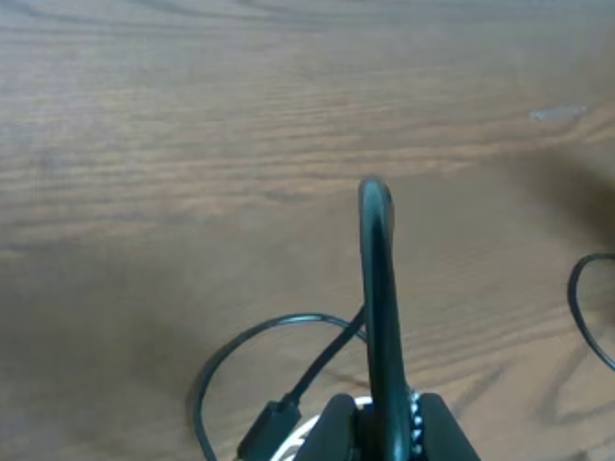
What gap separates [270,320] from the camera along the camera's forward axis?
1.388 feet

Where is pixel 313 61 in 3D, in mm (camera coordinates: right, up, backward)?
(6, 162, -572)

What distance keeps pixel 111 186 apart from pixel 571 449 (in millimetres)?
386

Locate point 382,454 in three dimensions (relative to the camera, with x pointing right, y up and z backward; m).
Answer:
(0.010, -0.031, -0.082)

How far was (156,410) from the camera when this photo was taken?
1.239 ft

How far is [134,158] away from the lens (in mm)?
472

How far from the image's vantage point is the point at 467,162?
54.4 centimetres

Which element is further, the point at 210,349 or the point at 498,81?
the point at 498,81

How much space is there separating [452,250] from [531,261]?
75 millimetres

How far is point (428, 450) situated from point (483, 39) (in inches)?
25.78

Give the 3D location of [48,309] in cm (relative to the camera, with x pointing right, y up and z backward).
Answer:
(-16.1, -4.9, -39.9)

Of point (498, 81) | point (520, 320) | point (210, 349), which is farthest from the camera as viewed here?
point (498, 81)

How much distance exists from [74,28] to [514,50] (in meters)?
0.453

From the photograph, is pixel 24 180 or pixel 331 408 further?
pixel 24 180

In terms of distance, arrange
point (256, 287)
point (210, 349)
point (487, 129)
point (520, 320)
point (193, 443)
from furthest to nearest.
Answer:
point (487, 129)
point (520, 320)
point (256, 287)
point (210, 349)
point (193, 443)

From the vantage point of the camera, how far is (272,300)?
1.417 ft

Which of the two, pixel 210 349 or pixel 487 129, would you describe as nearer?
pixel 210 349

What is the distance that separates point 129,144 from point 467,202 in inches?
11.14

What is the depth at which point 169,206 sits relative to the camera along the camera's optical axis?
1.497ft

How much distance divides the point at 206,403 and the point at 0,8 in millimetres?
376

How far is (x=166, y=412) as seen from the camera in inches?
14.92

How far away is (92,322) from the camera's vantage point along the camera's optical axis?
39.9cm

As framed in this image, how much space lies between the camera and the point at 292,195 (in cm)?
48.4
